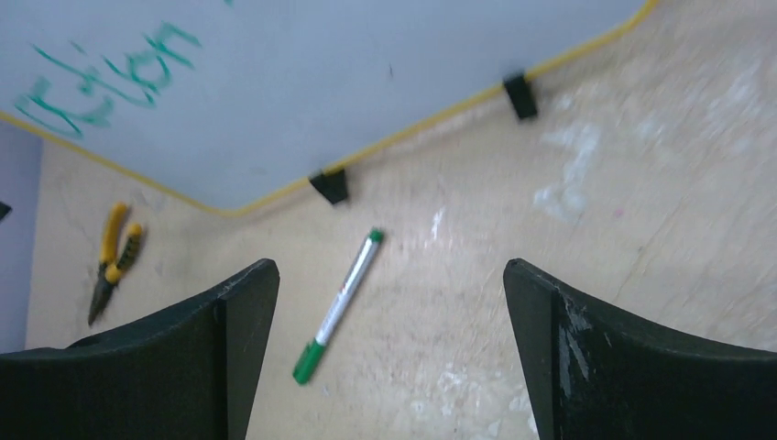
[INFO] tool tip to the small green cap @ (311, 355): 0.19 meters
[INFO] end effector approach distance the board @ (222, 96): 0.13 meters
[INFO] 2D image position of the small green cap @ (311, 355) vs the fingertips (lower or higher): Lower
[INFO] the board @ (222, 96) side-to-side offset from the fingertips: Left by 0.10 meters
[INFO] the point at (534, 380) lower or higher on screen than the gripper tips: Lower
